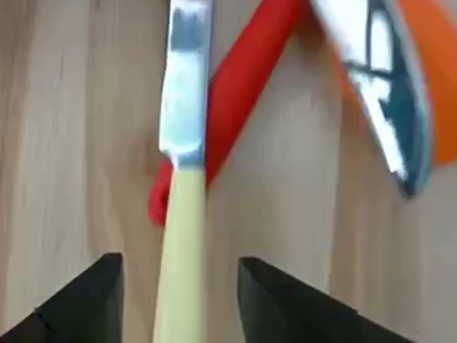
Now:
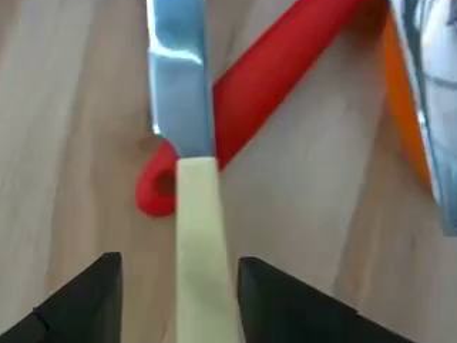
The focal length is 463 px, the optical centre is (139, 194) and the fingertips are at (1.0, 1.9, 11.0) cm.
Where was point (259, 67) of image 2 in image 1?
[233, 77]
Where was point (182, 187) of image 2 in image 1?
[171, 197]
